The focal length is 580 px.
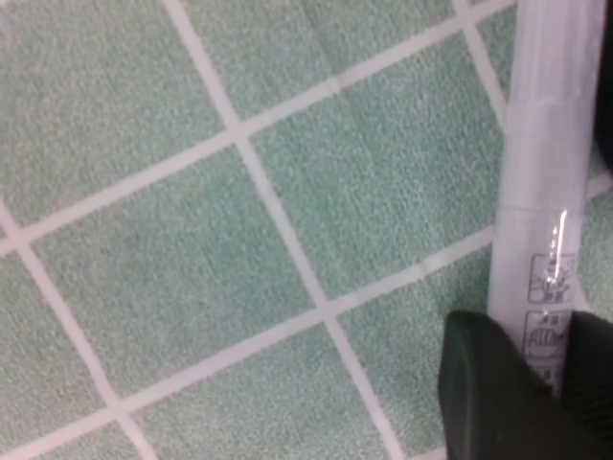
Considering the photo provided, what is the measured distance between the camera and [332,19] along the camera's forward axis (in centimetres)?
9.7

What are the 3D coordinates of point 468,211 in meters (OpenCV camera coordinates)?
(0.030, -0.005, 0.103)

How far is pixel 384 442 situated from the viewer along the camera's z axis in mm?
111

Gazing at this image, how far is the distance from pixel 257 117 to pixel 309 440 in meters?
0.06

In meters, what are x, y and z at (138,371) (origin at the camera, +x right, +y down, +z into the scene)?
(-0.030, 0.025, 0.108)

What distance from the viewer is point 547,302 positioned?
0.10 meters

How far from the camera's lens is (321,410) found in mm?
109

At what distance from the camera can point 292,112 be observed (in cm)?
10.0

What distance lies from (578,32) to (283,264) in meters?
0.06

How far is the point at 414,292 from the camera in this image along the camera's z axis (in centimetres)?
10.5

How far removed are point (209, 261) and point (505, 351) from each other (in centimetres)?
5.3

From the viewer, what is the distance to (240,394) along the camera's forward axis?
0.11 meters

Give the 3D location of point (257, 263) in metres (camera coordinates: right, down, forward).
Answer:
(-0.008, 0.005, 0.104)

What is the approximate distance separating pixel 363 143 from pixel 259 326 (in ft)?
0.12

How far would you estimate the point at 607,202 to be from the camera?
0.11 m

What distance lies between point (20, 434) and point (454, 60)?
10.4 centimetres

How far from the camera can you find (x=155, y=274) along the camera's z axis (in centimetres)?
10.4

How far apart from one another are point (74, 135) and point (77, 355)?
0.04m
